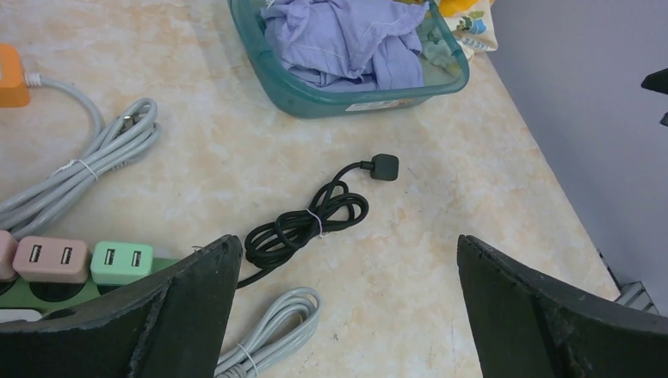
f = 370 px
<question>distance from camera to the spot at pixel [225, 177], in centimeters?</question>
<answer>43.2 centimeters or so.</answer>
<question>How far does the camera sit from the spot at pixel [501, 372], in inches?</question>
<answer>I'd estimate 4.1 inches.</answer>
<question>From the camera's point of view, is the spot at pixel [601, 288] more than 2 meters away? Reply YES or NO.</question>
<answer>NO</answer>
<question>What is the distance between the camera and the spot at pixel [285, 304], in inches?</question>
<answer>15.0 inches or so.</answer>
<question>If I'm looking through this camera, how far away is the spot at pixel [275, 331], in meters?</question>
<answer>Maybe 0.384 meters.</answer>
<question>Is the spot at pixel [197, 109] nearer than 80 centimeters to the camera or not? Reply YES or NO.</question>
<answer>YES</answer>
